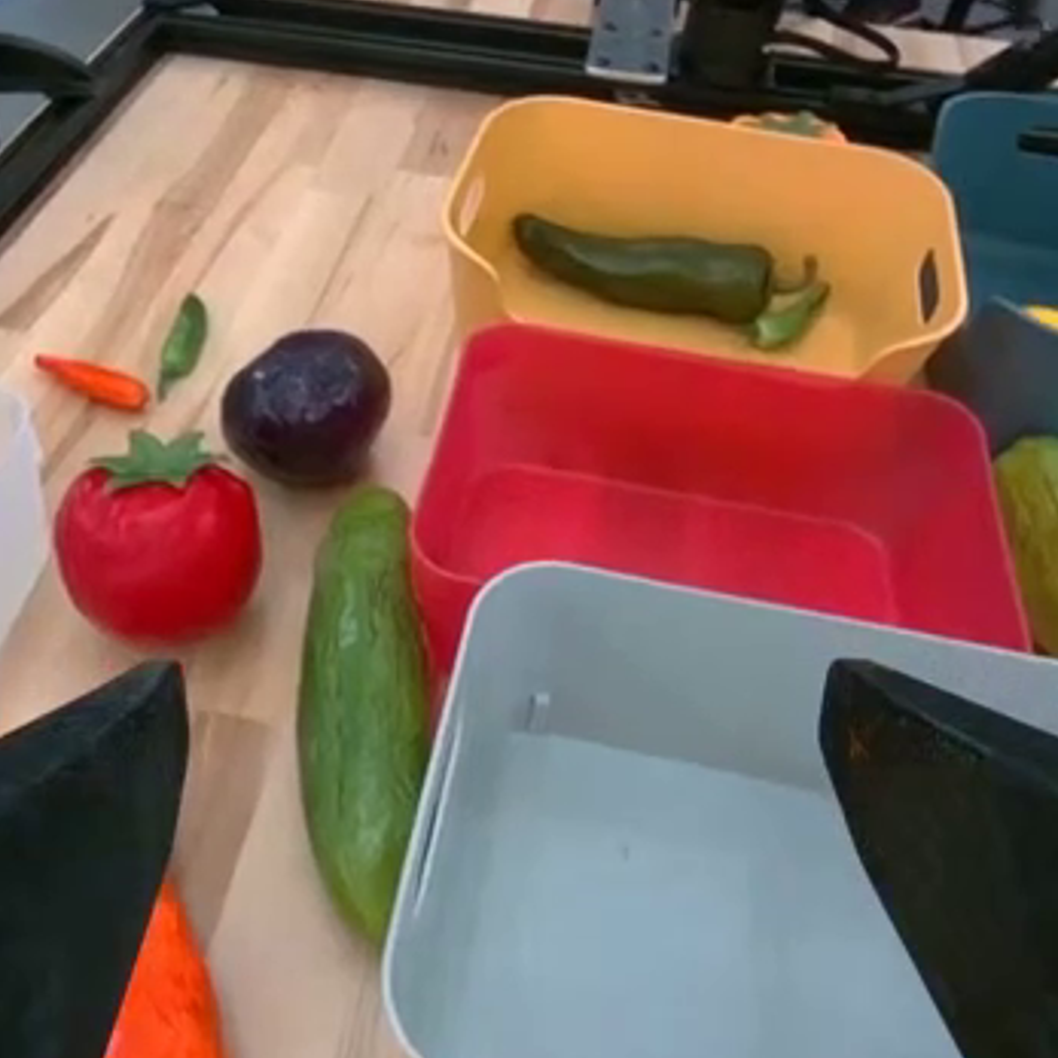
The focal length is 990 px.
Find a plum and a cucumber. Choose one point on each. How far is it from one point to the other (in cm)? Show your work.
Plum: at (306, 407), depth ~ 36.5 cm
Cucumber: at (358, 699), depth ~ 29.4 cm
Offset in the image plane ~ 9.9 cm
Depth offset = 36.5 - 29.4 = 7.1 cm
Distance = sqrt(offset in the image plane**2 + depth offset**2) = sqrt(9.9**2 + 7.1**2) = 12.2 cm
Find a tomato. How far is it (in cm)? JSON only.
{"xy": [157, 538], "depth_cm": 31.0}
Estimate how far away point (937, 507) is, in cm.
36.0
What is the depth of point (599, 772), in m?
0.322
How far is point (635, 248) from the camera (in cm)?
48.0
